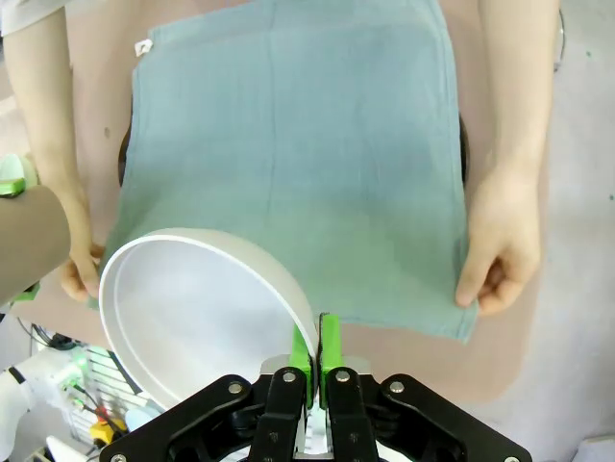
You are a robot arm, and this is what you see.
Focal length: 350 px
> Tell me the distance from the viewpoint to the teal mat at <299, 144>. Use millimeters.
384 mm
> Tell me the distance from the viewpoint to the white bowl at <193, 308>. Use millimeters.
176 mm
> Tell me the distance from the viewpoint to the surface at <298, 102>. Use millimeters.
376 mm
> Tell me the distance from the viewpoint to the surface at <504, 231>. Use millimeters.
248 mm
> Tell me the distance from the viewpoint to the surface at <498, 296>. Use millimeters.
289 mm
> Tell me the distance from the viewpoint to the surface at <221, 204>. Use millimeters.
409 mm
